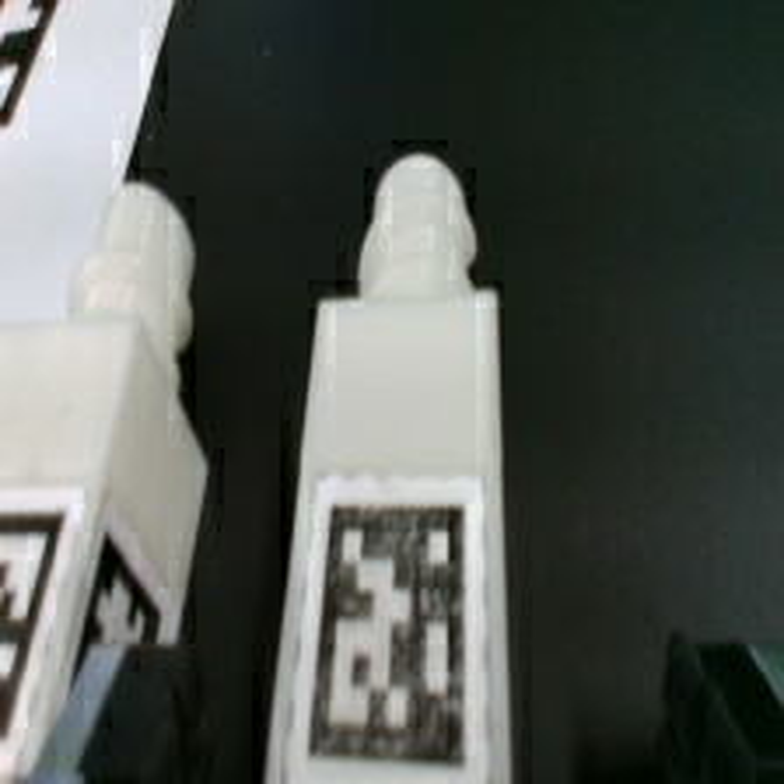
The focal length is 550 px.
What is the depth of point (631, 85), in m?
0.146
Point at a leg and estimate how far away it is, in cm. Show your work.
Pixel: (393, 456)
Edges: (302, 469), (498, 469)
Size in pixels = 498 - 302 = 196 px
Actual size ≈ 2.8 cm
Depth = focal length × actual size / size in pixels = 550 × 2.8 / 196 = 7.9 cm
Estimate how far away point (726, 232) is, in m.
0.126
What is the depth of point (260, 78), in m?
0.165
